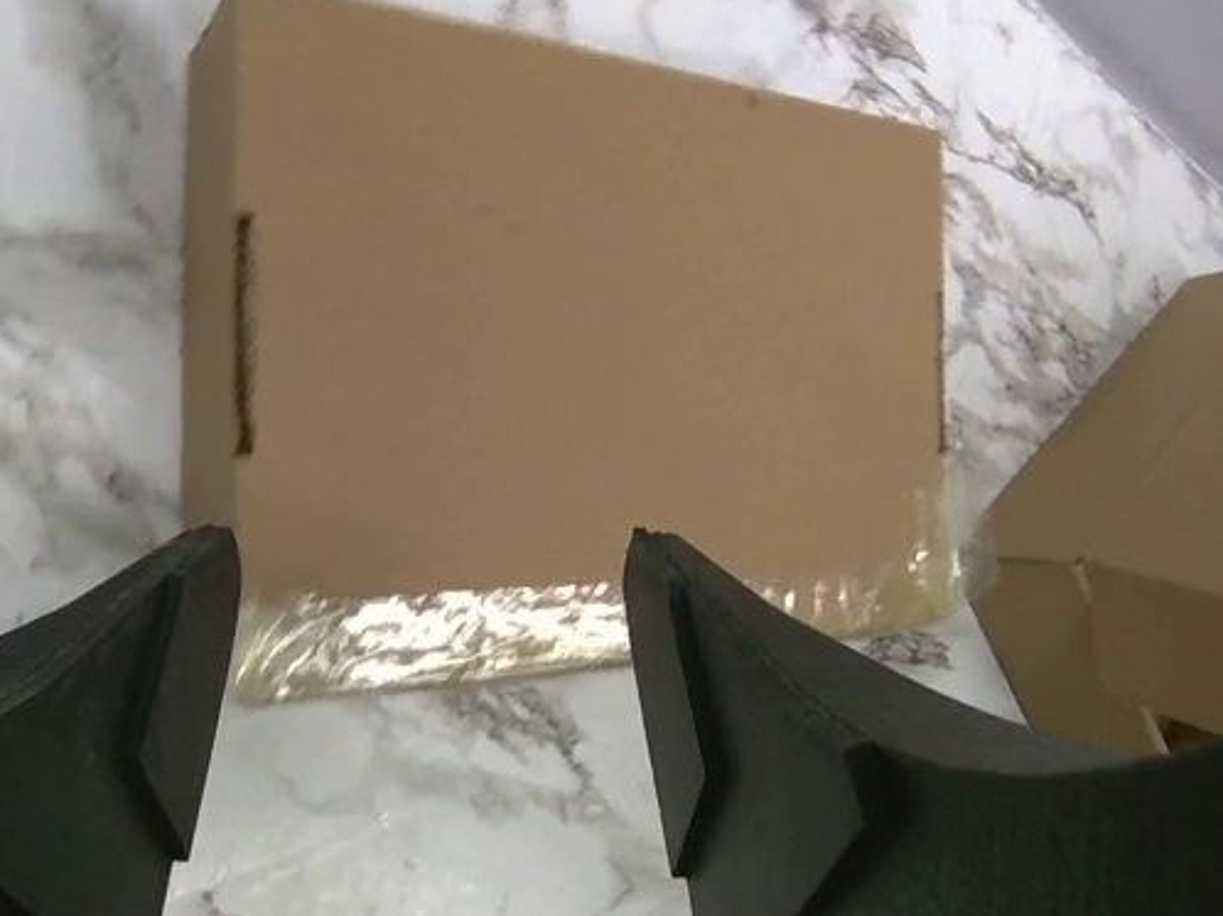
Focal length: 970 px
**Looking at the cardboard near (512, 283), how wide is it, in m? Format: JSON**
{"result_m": 0.155}

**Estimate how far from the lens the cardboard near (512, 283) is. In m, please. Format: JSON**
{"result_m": 0.270}

